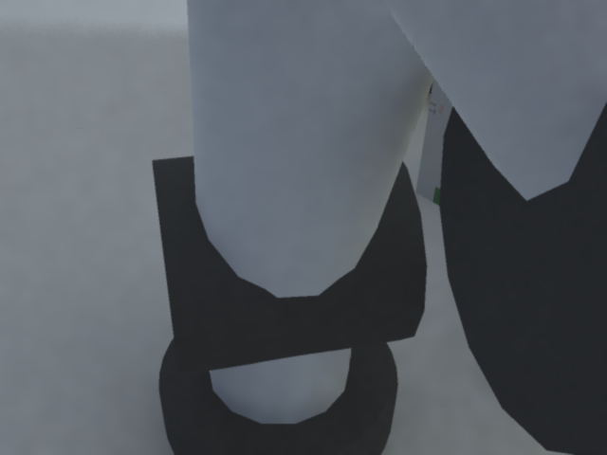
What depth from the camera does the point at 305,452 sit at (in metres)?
0.333

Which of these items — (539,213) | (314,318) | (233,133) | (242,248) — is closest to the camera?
(539,213)

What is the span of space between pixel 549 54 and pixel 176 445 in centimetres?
28.7

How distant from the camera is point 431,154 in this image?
524 millimetres

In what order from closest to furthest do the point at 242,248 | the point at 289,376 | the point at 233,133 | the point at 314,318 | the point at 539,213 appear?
the point at 539,213 → the point at 233,133 → the point at 242,248 → the point at 314,318 → the point at 289,376

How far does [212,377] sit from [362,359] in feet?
0.264

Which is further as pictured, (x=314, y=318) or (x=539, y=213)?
(x=314, y=318)

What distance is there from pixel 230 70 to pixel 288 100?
0.017 meters

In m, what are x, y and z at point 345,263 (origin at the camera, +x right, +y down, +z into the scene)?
(0.016, 0.014, 0.271)

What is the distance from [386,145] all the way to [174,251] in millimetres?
100

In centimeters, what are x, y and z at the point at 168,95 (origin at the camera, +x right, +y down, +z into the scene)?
(-12.6, -12.3, 66.3)

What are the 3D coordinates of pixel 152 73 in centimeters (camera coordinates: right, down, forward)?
(-14.8, -15.1, 69.6)

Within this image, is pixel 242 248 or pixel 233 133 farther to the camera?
pixel 242 248

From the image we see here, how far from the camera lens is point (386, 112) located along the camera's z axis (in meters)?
0.191

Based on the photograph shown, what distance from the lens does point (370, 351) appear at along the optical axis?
0.382 metres

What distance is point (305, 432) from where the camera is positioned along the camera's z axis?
1.120 feet

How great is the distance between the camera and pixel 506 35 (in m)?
0.126

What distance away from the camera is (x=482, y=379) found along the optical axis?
0.414 m

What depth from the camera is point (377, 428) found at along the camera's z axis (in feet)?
1.137

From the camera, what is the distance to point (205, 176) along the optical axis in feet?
0.784

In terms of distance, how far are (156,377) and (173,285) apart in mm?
158

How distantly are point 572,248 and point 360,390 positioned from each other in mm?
234

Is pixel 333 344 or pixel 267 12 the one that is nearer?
pixel 267 12
